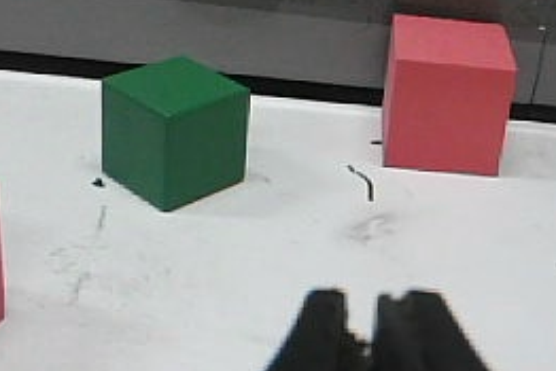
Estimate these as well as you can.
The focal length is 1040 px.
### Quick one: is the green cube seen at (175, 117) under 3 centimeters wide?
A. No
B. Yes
A

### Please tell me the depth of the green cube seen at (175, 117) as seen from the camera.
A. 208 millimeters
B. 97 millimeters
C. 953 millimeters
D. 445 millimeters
D

